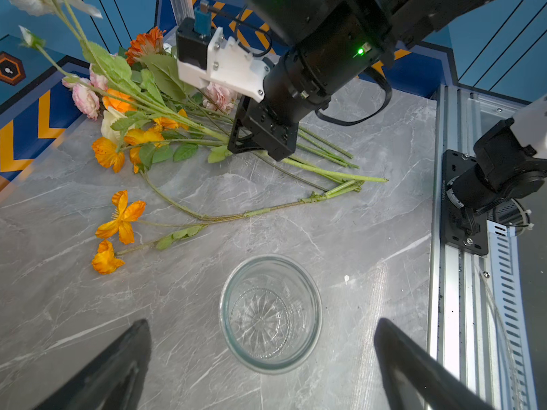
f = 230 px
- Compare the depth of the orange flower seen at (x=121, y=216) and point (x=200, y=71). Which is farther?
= orange flower seen at (x=121, y=216)
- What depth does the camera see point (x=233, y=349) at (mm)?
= 142
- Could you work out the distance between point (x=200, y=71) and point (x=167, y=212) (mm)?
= 241
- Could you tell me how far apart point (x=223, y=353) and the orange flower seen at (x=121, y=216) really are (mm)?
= 223
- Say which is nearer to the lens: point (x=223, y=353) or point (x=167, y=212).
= point (x=223, y=353)
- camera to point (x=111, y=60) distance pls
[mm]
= 312
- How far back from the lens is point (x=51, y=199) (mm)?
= 381
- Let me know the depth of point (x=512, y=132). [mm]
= 321
